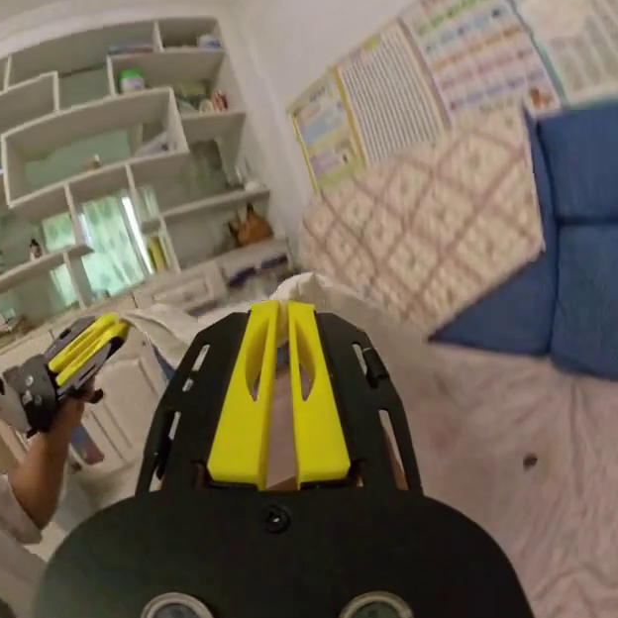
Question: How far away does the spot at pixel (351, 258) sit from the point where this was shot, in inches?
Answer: 46.6 inches

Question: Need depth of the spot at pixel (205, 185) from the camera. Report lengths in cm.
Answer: 247.7 centimetres

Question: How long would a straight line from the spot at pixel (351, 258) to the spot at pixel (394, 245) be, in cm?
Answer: 25.5 centimetres

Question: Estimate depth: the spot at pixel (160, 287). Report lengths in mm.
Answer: 1690 millimetres

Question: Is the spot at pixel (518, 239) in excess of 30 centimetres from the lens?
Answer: Yes

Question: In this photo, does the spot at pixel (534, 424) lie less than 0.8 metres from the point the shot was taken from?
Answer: Yes

